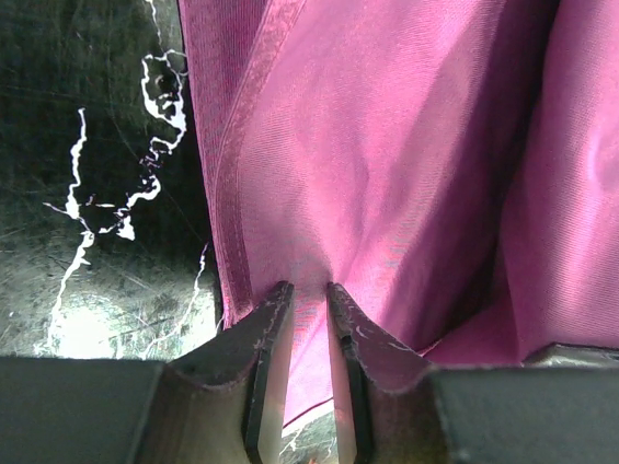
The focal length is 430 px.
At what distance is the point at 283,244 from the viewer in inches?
5.27

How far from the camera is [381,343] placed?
0.09 metres

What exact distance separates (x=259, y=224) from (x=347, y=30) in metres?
0.06

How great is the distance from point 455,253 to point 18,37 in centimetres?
15.6

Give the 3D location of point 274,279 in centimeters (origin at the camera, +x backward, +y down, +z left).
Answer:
(-14.0, 1.6, 1.1)

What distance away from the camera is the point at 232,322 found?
5.53 inches

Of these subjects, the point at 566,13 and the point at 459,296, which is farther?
the point at 459,296

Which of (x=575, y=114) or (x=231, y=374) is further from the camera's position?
(x=575, y=114)

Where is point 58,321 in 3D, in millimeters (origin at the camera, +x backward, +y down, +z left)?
(-108, 23, 64)

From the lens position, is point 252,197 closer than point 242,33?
No

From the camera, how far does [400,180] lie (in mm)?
149

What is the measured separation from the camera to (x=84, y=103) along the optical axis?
3.35 inches

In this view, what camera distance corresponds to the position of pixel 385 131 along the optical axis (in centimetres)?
13.4

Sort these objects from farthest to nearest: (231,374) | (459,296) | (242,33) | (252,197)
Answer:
(459,296), (252,197), (242,33), (231,374)

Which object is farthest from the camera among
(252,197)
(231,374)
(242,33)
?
(252,197)

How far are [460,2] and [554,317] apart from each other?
94 millimetres

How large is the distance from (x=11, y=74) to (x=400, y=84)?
9.6 cm

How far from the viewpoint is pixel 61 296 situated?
4.13 inches

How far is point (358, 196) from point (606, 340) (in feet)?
0.27

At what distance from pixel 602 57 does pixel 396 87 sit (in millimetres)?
58

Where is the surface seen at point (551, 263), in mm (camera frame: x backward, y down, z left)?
(-122, 9, -70)

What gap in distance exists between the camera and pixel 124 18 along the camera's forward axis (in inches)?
3.18

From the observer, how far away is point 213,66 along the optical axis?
9.3cm
